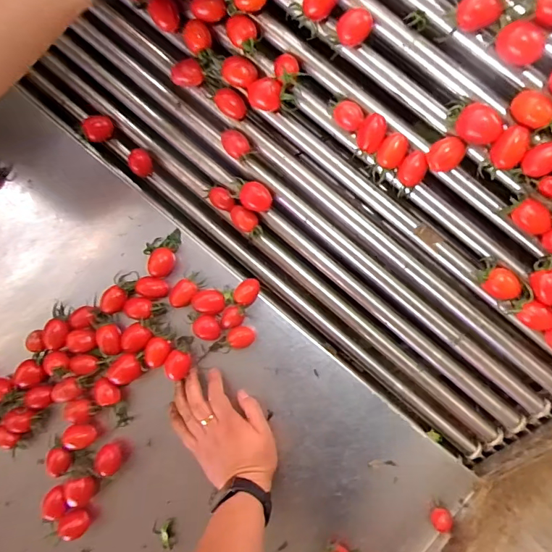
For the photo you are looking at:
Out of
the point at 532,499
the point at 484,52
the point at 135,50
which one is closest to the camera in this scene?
the point at 484,52

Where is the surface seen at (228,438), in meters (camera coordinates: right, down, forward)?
(-0.051, 0.176, 0.455)

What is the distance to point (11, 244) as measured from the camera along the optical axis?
0.498 meters

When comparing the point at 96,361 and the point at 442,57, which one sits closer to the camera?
the point at 442,57

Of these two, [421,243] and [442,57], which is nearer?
[442,57]

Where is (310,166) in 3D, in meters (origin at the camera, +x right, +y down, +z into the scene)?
(0.038, -0.120, 0.459)

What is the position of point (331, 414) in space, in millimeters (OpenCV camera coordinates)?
(64, 161, 489)

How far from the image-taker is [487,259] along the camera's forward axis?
1.353 feet

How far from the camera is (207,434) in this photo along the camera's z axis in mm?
462

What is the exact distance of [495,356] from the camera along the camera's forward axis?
45.2 centimetres

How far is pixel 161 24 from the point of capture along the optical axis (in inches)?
16.74

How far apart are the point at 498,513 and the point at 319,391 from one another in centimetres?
21.2

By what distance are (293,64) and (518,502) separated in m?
0.477

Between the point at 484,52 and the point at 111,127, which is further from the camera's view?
the point at 111,127

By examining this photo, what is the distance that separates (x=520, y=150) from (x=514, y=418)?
0.938ft

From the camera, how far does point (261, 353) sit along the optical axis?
49.6 cm

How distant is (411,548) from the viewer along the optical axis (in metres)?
0.475

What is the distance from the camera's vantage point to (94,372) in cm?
48.8

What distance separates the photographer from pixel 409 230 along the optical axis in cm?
43.4

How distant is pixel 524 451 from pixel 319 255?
304mm

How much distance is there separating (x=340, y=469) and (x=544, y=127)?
399mm

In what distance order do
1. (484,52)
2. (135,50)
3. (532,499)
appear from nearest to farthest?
1. (484,52)
2. (532,499)
3. (135,50)

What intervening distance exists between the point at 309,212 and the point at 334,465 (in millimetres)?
292
